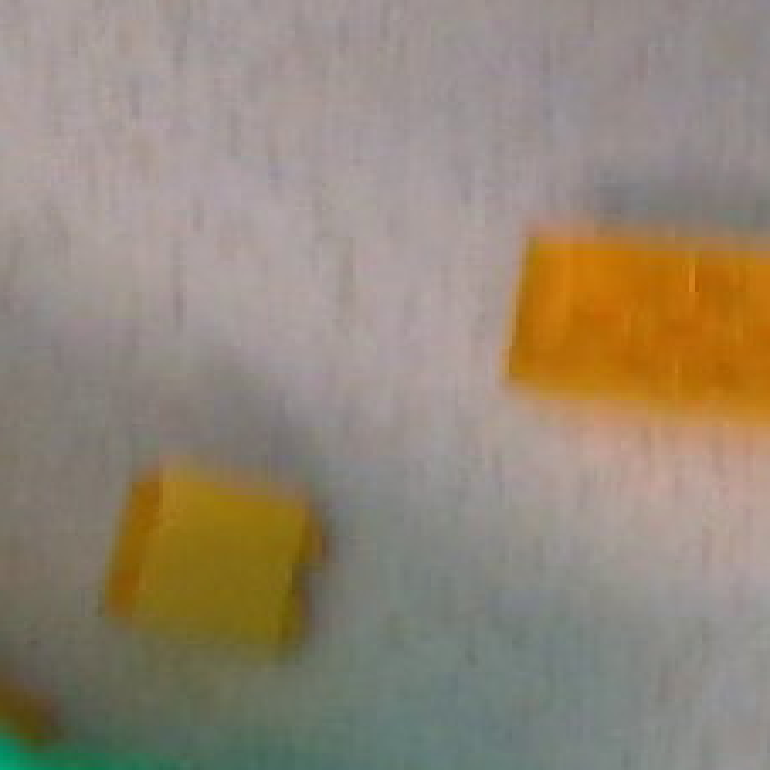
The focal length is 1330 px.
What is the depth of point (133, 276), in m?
0.297
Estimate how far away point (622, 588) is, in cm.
25.7
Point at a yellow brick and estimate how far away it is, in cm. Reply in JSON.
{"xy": [700, 327], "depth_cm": 24.3}
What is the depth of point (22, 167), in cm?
31.0
